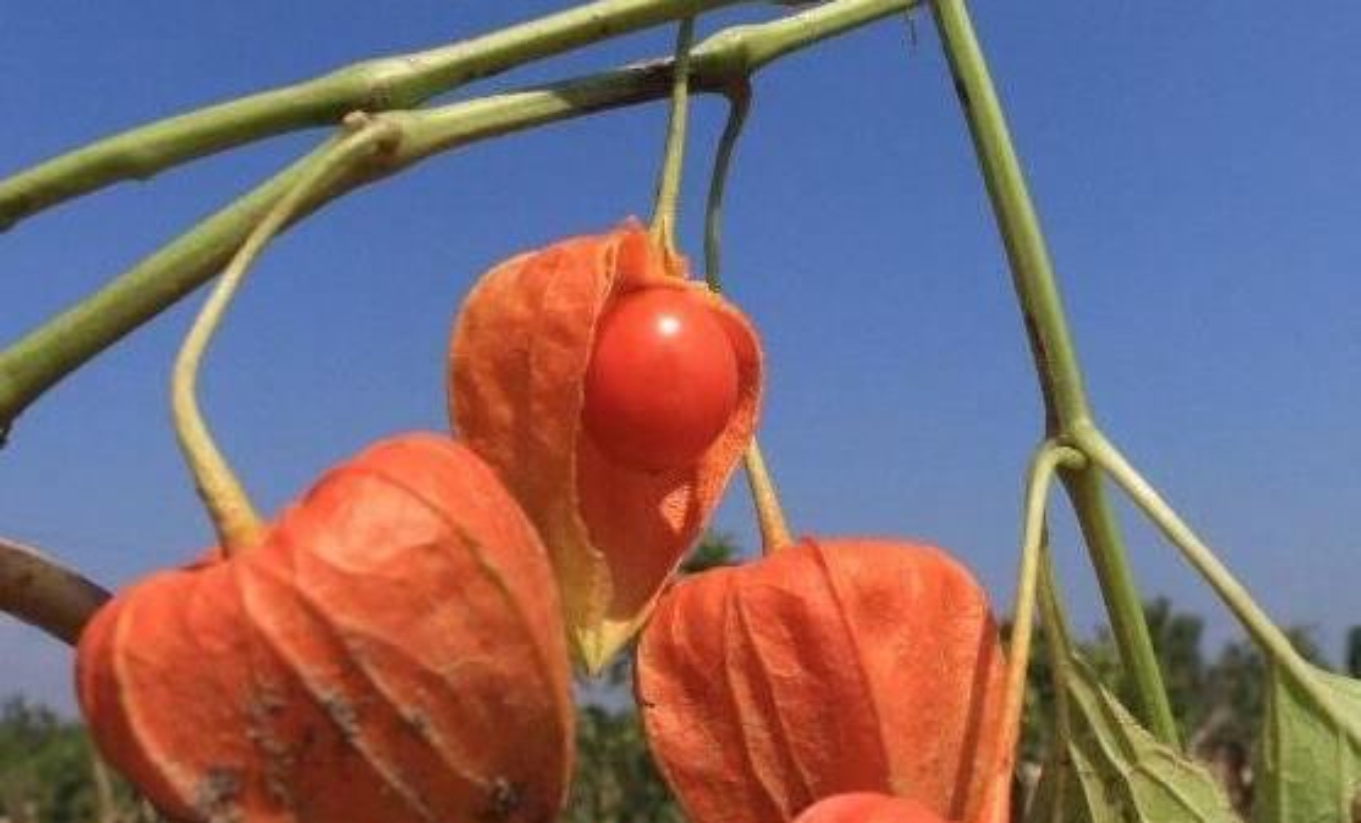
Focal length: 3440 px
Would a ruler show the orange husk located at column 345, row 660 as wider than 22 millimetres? Yes.
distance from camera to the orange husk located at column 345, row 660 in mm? 281
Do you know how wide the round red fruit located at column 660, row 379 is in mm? 15
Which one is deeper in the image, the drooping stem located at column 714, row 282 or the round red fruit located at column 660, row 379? drooping stem
